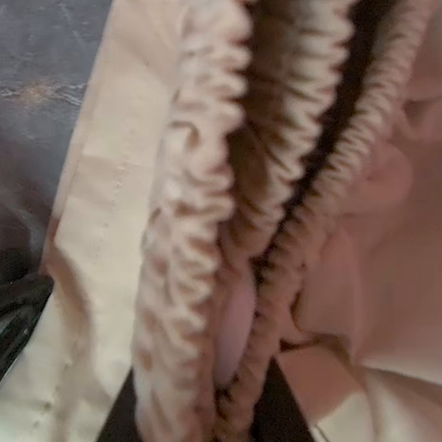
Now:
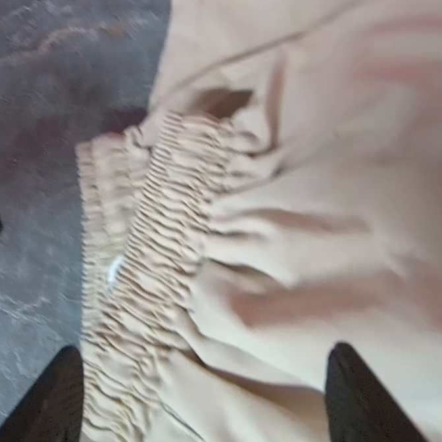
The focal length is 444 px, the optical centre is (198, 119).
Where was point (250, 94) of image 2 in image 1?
moved
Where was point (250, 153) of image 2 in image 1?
moved
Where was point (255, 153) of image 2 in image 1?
moved
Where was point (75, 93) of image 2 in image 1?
out of view
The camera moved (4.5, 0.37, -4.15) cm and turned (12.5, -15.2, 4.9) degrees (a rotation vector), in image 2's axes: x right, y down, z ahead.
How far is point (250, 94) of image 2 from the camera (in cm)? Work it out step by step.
In image 1: it moved, so can't triangulate
Depth by eye ≈ 22.4 cm
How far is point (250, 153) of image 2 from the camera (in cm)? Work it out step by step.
In image 1: it moved, so can't triangulate
Depth by eye ≈ 20.4 cm
